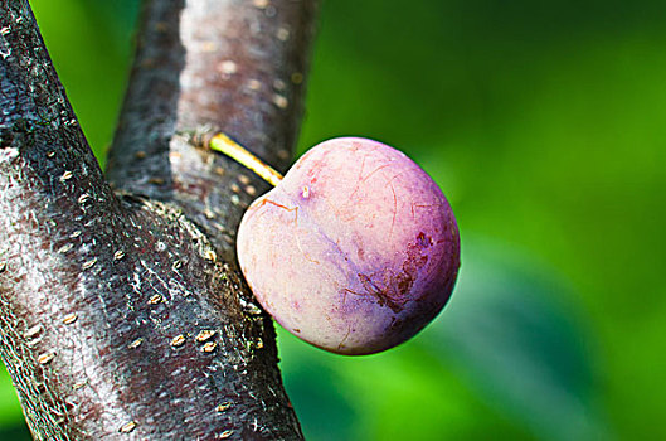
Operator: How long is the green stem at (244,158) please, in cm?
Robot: 1.5
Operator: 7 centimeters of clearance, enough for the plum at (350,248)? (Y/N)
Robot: Y
